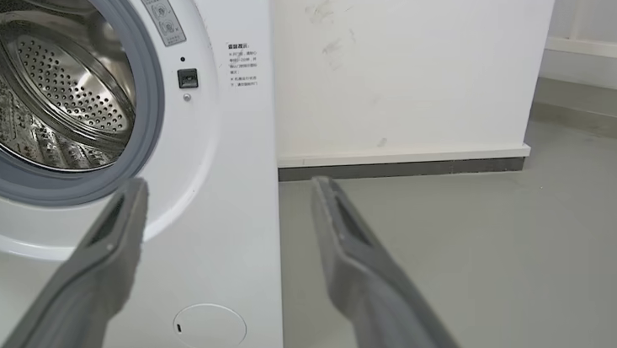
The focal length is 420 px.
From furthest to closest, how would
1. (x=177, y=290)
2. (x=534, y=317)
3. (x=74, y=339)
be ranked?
(x=534, y=317), (x=177, y=290), (x=74, y=339)

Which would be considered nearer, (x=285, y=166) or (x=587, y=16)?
(x=285, y=166)

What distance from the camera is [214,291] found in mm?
596

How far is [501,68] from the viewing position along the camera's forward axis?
43.71 inches

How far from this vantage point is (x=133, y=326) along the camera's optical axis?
62.2 centimetres

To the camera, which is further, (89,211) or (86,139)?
(86,139)

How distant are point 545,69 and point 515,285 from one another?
1.088 metres

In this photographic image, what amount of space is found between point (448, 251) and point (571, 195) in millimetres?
406

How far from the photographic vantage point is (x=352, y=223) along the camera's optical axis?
0.101m

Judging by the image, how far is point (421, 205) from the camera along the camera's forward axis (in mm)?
1103

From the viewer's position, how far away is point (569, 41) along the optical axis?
1.616 meters

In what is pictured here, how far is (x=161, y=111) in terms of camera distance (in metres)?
0.476

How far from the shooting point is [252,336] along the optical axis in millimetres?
650

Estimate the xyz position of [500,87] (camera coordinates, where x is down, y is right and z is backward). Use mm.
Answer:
(-214, 461, -1134)

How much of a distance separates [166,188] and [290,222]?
54.0cm

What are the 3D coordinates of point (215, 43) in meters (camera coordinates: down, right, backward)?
(-0.136, -0.097, -0.425)

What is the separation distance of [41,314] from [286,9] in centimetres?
99.1
